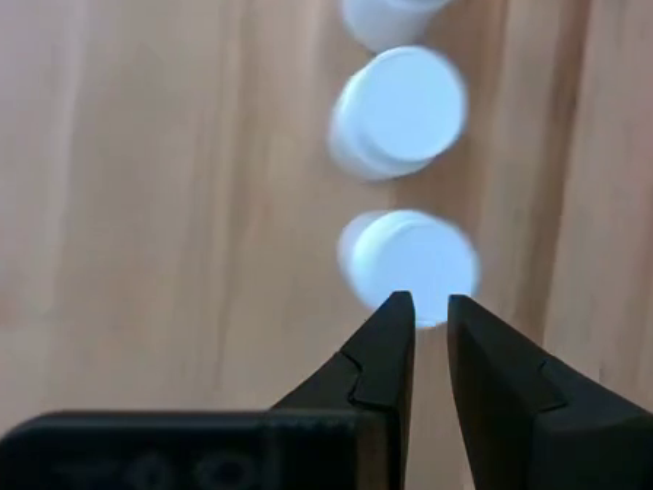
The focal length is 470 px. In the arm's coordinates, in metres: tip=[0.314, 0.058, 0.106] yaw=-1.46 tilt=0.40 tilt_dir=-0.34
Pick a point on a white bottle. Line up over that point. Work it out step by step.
White bottle: pixel (400, 110)
Where the gripper would land: (372, 280)
Gap right in the picture ≈ -0.002 m
Gap up in the picture ≈ 0.059 m
Picture right, in the arm's axes = (cos(yaw), sin(yaw)) = (cos(-1.46), sin(-1.46)) = (0.111, -0.994)
Picture up, in the arm's axes = (-sin(yaw), cos(yaw)) = (0.994, 0.111)
Move = gap right × picture right + gap up × picture up = -0.002 × (0.111, -0.994) + 0.059 × (0.994, 0.111) = (0.058, 0.009) m
Target = tip + move = (0.314, 0.058) + (0.058, 0.009) = (0.372, 0.067) m
Distance to move = √(0.058² + 0.009²) = 0.059 m
Lined up to begin with (within 0.02 m)? 0.059 ≥ 0.02, so no
